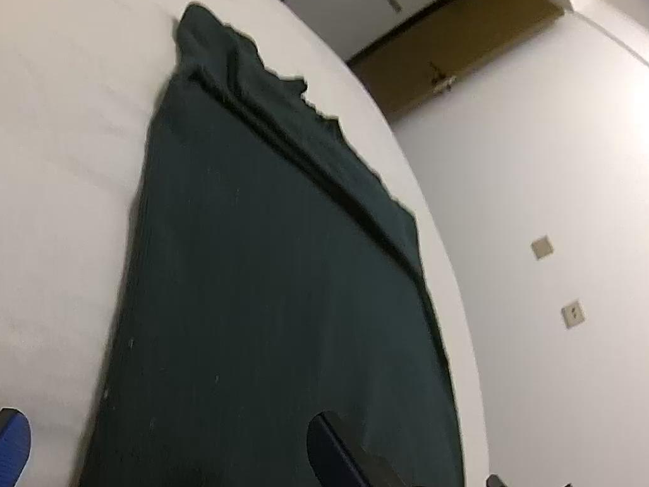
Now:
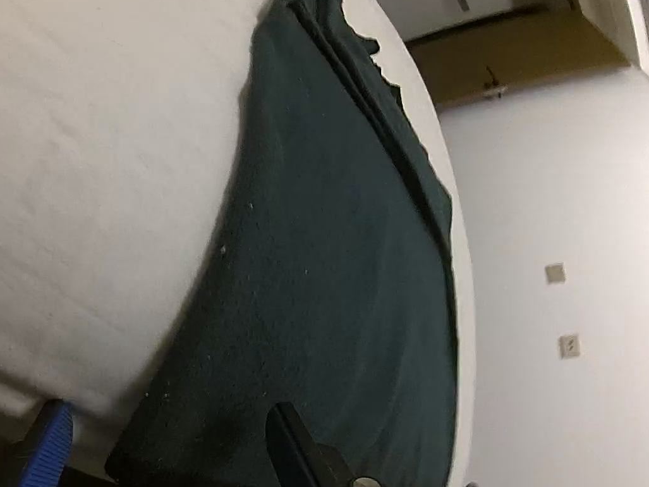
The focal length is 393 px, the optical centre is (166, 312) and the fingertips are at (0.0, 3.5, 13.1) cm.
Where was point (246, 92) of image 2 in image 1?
[137, 203]
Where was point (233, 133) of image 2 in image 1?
[121, 258]
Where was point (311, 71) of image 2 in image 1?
[218, 144]
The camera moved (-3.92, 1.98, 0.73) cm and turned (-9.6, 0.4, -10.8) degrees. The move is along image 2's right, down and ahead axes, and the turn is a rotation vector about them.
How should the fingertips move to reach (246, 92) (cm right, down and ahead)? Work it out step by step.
In image 1: (137, 203)
Lens distortion: too large to triangulate
Depth ≈ 15.5 cm
Right of the camera ≈ 3.6 cm
Down from the camera ≈ -9.9 cm
Offset = (right, down, depth) - fingertips = (3.6, -9.9, 15.5) - (0.0, 3.5, 13.1) = (3.6, -13.4, 2.4) cm
Is that point where the fingertips would close? no
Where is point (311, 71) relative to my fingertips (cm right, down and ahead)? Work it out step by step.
In image 1: (218, 144)
Lens distortion: too large to triangulate
Depth ≈ 21.4 cm
Right of the camera ≈ 9.7 cm
Down from the camera ≈ -16.2 cm
Offset = (right, down, depth) - fingertips = (9.7, -16.2, 21.4) - (0.0, 3.5, 13.1) = (9.7, -19.7, 8.3) cm
Is that point where the fingertips would close? no
